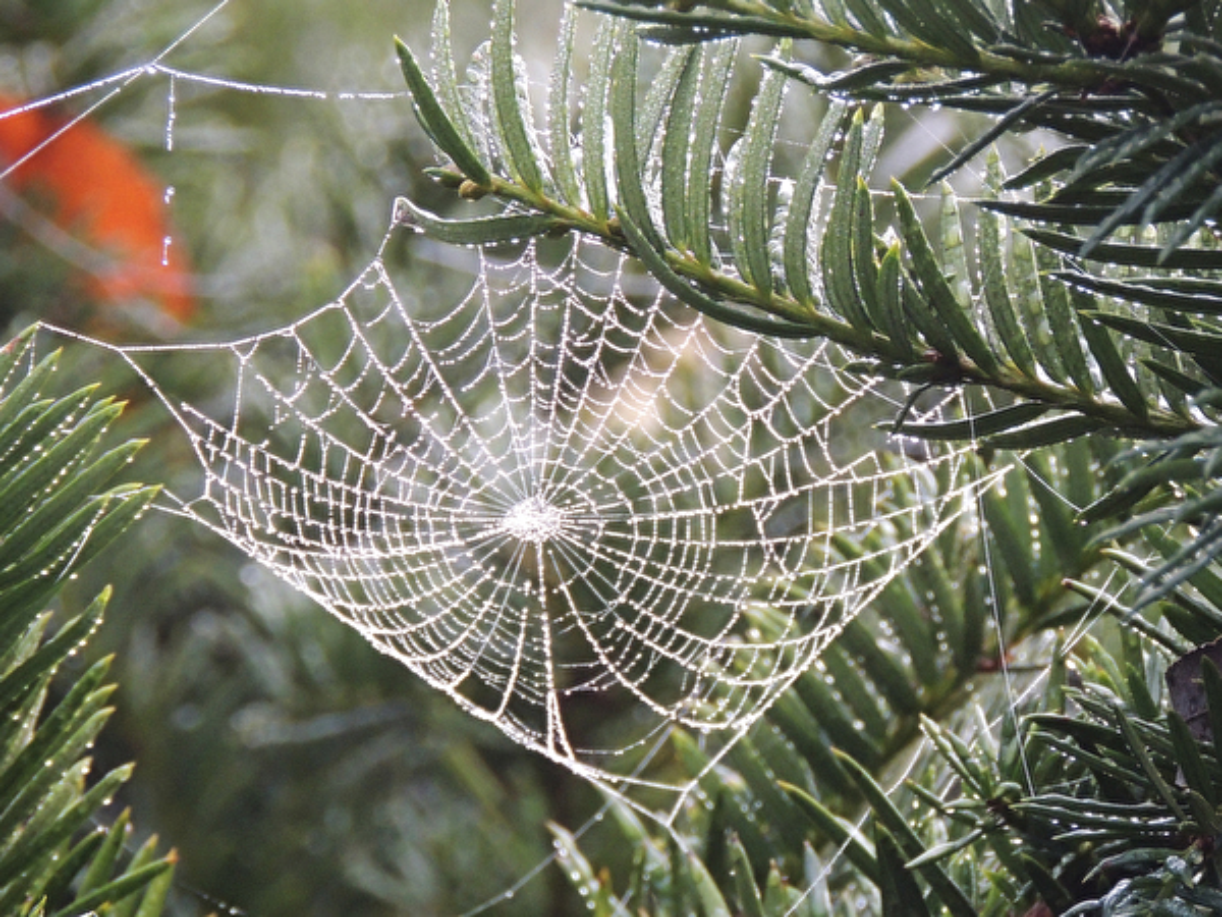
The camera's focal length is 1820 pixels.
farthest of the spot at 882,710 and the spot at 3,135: the spot at 3,135
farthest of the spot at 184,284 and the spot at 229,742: the spot at 184,284
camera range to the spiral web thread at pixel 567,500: 0.268 m
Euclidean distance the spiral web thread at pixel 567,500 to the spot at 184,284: 0.079 m
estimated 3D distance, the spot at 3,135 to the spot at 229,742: 0.104 m
